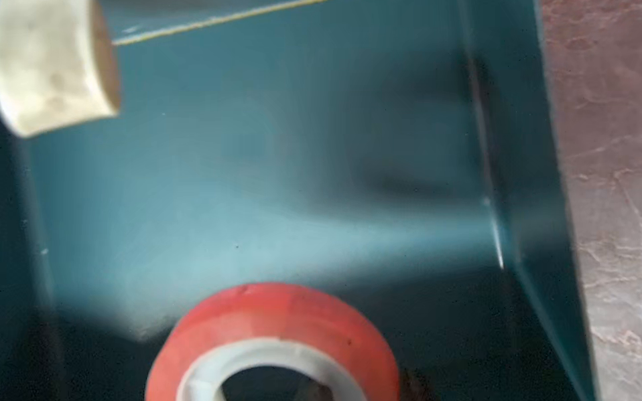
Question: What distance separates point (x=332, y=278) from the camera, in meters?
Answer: 0.180 m

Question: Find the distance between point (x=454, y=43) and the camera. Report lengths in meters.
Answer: 0.163 m

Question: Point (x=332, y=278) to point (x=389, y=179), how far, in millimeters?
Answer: 42 mm

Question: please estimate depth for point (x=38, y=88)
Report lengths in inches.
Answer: 2.4 in

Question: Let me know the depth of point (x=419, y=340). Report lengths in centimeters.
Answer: 17.7 cm

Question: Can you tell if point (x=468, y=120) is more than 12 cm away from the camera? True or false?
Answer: true

